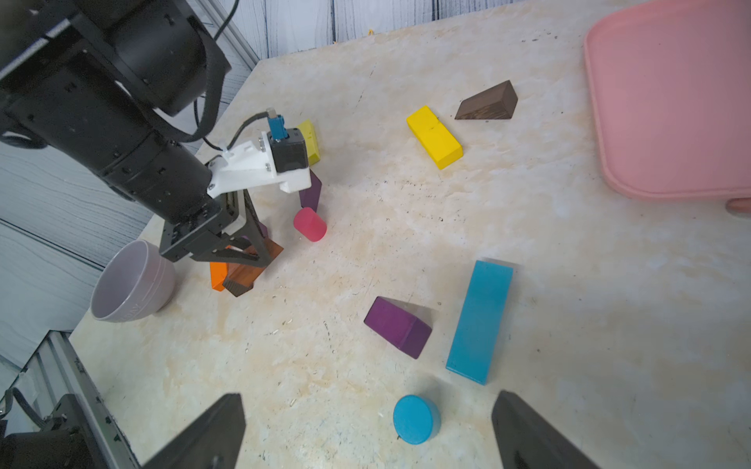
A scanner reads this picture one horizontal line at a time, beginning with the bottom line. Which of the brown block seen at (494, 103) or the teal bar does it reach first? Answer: the teal bar
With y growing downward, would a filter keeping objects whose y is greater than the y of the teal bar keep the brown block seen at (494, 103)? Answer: no
